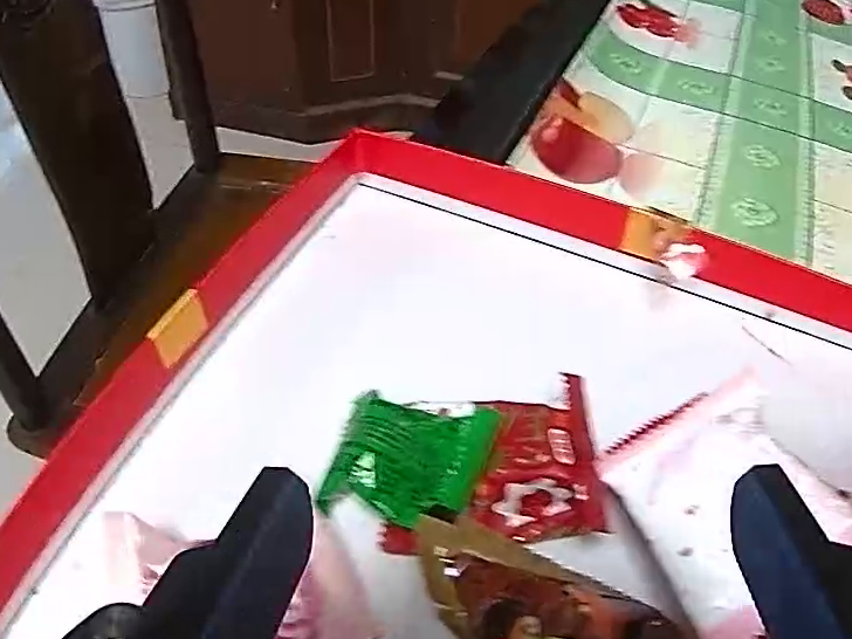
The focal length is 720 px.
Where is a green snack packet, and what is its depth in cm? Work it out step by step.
Pixel: (409, 461)
Opposite edges: (341, 443), (479, 476)
Apparent size = √((479 - 341)² + (476 - 443)²) = 142 px
True size ≈ 4.1 cm
Depth = focal length × true size / apparent size = 720 × 4.1 / 142 = 20.8 cm
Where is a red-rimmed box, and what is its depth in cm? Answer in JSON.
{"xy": [414, 272], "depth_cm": 28.7}
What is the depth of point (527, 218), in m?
0.303
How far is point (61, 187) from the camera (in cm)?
50.6
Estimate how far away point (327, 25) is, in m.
1.483
